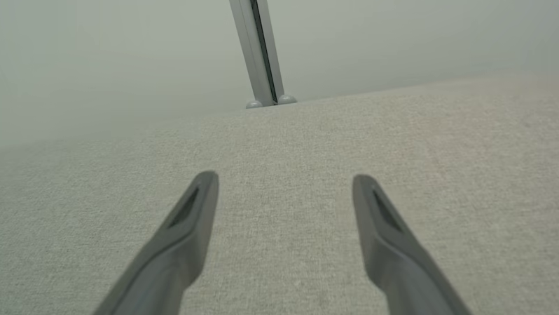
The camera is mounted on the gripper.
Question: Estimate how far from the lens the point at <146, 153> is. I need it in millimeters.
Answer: 373 millimeters

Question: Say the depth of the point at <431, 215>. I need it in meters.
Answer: 0.222 meters

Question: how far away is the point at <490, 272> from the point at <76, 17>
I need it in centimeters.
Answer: 77.8 centimeters

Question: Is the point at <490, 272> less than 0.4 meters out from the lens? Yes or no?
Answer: Yes

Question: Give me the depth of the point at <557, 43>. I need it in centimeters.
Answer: 60.2 centimeters

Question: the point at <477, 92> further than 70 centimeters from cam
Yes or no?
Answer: No

